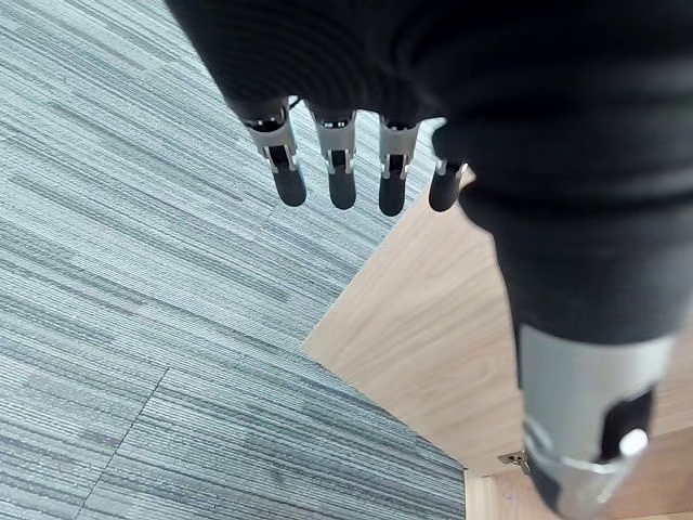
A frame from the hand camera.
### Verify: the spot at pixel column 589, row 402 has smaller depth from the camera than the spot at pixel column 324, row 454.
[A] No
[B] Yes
B

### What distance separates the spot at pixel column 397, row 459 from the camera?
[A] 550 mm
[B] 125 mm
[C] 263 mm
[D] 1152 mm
A

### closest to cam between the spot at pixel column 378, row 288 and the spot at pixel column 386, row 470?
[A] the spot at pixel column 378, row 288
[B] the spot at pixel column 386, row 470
A

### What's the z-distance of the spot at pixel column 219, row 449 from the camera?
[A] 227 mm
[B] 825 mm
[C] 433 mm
C

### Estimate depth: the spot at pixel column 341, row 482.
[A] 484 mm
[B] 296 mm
A

